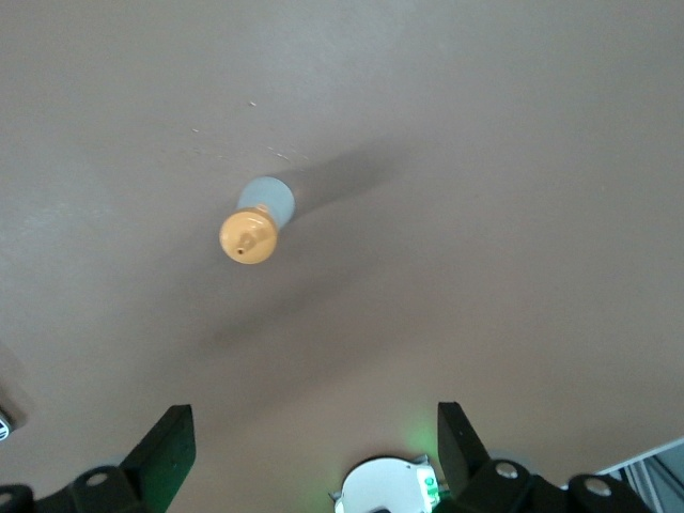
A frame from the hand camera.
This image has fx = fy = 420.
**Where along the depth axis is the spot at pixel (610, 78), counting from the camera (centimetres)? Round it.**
52

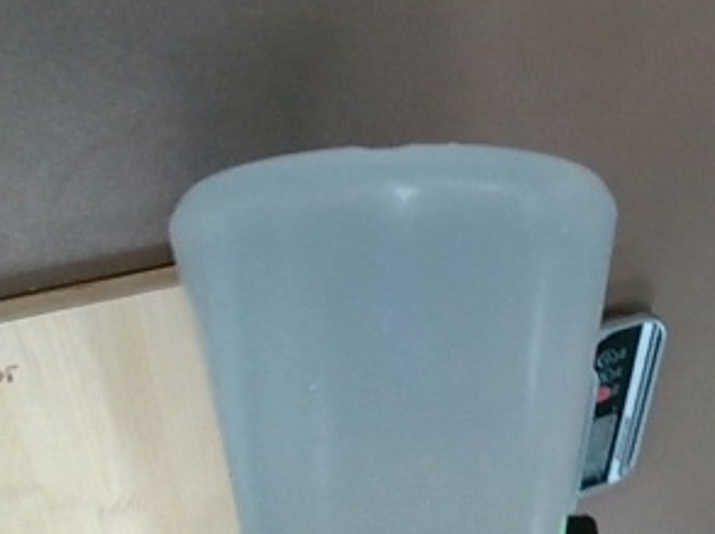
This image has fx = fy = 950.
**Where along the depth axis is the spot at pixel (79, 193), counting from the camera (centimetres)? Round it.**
38

